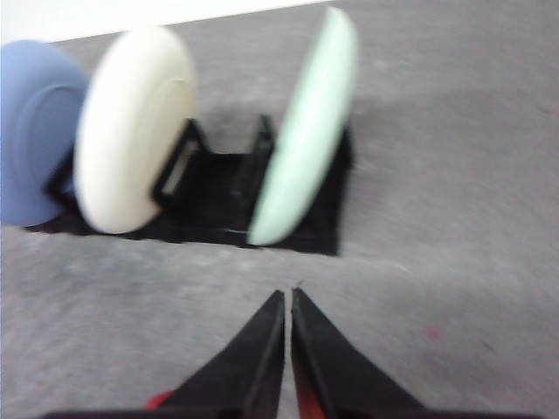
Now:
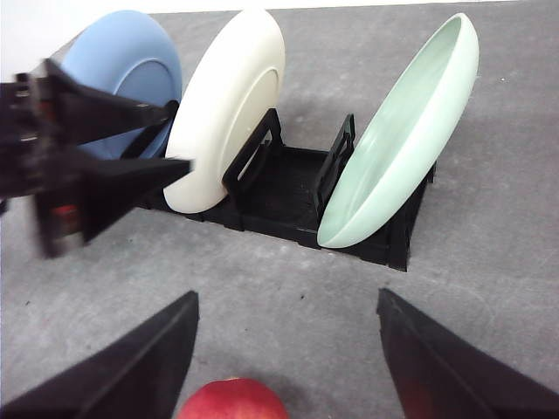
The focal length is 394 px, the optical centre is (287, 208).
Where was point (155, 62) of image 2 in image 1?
[65, 88]
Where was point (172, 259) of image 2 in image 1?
[114, 283]
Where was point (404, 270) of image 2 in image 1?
[336, 255]
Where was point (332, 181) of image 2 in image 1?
[257, 181]
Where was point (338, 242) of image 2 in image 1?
[268, 238]
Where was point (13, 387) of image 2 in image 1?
out of view
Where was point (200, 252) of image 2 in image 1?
[141, 271]
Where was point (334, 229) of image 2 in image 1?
[261, 226]
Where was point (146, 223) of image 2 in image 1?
[82, 251]
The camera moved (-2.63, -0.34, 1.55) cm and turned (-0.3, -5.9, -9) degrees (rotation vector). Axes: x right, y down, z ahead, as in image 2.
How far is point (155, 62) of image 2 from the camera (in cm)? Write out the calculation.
In image 1: (65, 88)
Lens distortion: small
Corrected for the turn = (65, 88) rotated by (0.3, 5.9, 9) degrees = (135, 63)
Parallax in x = 135 - 155 = -20 px
Pixels from centre = 135 - 287 = -152 px
Depth = (focal length * move right - pixels from centre * move ahead) / parallax = (394 * (-2.63) - (-152) * 1.55) / (-20) = (-1036.22 - (-235.6)) / (-20) = -800.62 / (-20) = 40.0 cm
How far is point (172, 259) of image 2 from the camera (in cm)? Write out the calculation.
In image 1: (114, 283)
Lens distortion: small
Corrected for the turn = (114, 283) rotated by (0.3, 5.9, 9) degrees = (152, 254)
Parallax in x = 152 - 172 = -20 px
Pixels from centre = 152 - 287 = -135 px
Depth = (focal length * move right - pixels from centre * move ahead) / parallax = (394 * (-2.63) - (-135) * 1.55) / (-20) = (-1036.22 - (-209.25)) / (-20) = -826.97 / (-20) = 41.3 cm
